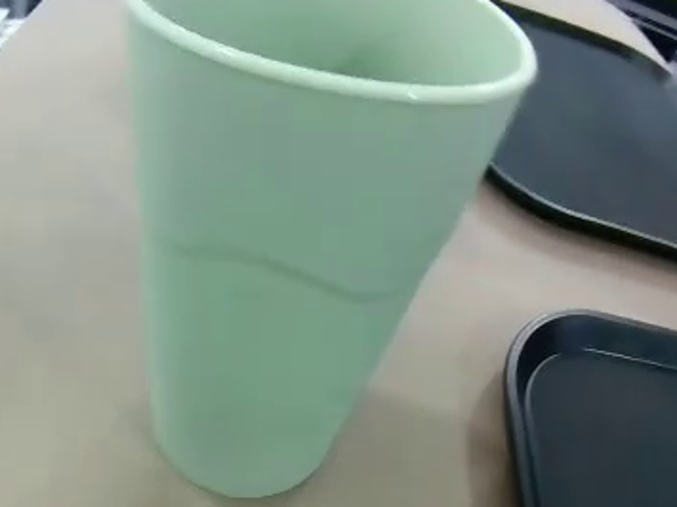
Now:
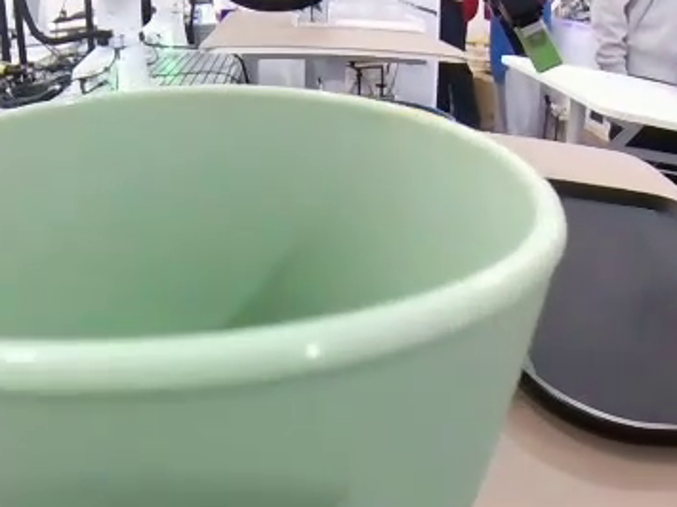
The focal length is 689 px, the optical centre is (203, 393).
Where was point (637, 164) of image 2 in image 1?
[618, 16]
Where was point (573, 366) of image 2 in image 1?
[522, 161]
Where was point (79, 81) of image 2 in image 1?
out of view
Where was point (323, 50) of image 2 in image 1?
out of view
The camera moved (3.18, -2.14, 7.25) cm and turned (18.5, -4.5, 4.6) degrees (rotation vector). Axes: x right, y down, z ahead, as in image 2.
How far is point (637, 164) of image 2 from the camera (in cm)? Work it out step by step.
In image 1: (618, 16)
Lens distortion: too large to triangulate
Estimated depth ≈ 63.3 cm
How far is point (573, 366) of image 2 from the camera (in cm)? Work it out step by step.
In image 1: (522, 161)
Lens distortion: too large to triangulate
Estimated depth ≈ 31.3 cm
